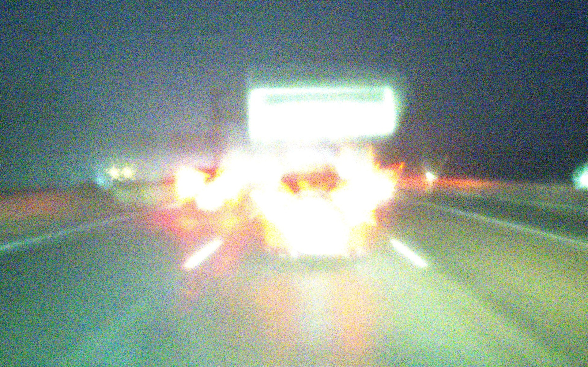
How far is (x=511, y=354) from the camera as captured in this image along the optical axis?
28.9ft

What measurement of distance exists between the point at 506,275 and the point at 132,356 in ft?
27.0

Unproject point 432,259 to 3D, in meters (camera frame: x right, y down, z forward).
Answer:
(2.34, 1.33, 17.56)

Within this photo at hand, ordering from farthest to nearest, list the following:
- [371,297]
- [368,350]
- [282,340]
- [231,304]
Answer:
[371,297] > [231,304] > [282,340] > [368,350]

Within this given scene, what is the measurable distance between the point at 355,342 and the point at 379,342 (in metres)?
0.21

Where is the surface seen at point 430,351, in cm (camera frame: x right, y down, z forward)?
(119, 147, 900)

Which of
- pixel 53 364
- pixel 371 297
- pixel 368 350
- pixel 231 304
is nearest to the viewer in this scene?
pixel 53 364

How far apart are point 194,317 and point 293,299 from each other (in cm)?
176

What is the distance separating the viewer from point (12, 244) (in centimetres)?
2037

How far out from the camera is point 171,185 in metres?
32.7

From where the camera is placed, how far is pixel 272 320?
10.9m

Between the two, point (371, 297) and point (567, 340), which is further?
point (371, 297)

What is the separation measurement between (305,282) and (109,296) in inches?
124

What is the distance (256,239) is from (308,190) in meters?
1.01

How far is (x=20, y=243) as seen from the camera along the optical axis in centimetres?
2093

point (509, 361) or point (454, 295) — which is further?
point (454, 295)

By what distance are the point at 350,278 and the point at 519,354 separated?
6156mm

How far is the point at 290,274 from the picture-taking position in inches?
584

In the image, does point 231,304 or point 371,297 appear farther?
point 371,297

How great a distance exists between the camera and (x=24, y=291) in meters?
12.8

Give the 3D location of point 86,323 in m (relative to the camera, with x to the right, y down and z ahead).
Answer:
(-2.03, 1.41, 10.38)

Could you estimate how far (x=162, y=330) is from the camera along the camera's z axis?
9885 millimetres

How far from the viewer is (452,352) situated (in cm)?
877
